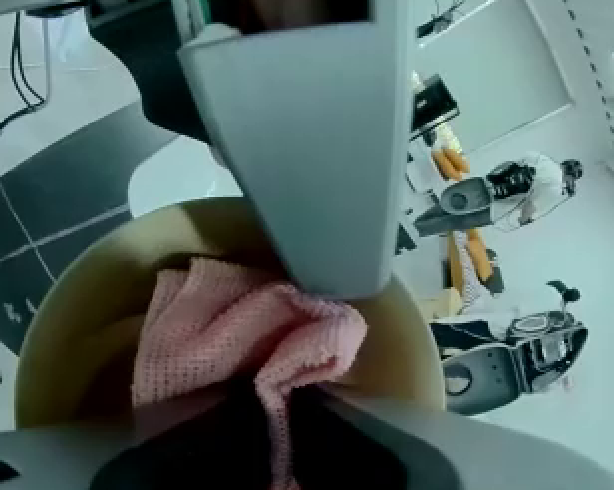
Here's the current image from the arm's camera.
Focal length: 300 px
The spot at (x=497, y=122) has a depth from the camera of 12ft.
The distance between the lens and the spot at (x=541, y=234) is 11ft.
In camera coordinates, the spot at (x=429, y=168) has a depth of 12ft.
The distance separating the spot at (x=505, y=245) and the spot at (x=429, y=168) is roughly 5ft.
